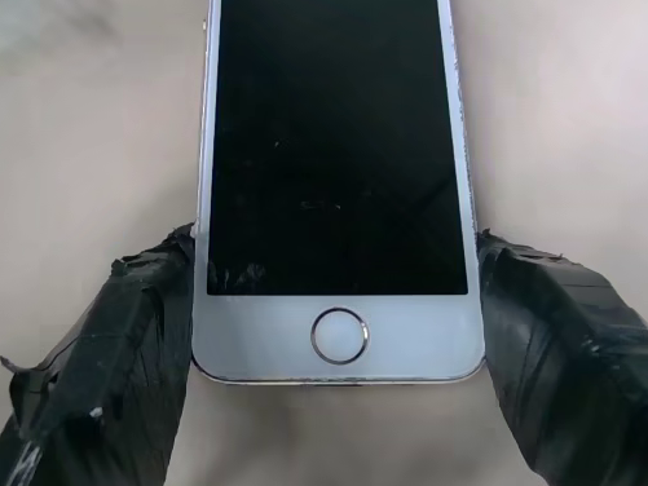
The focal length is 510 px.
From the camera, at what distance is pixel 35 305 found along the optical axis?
0.338 ft

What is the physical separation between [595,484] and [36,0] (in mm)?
150

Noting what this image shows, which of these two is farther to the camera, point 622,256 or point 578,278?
point 622,256

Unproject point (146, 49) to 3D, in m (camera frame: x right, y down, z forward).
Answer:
(-0.044, -0.048, 0.121)

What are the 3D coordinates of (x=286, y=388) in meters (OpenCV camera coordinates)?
(-0.008, 0.029, 0.103)

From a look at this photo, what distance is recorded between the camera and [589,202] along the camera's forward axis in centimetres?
11.6

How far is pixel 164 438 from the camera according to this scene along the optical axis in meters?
0.074

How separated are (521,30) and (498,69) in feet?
0.042

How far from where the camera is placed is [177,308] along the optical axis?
3.29 inches

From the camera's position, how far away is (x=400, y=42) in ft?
0.367

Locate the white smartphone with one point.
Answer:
(336, 145)

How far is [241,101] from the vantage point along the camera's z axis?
106 mm

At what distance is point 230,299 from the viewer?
9.7cm

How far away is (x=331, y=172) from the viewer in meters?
0.104

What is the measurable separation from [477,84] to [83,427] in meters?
0.111

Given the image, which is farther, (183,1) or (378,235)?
(183,1)
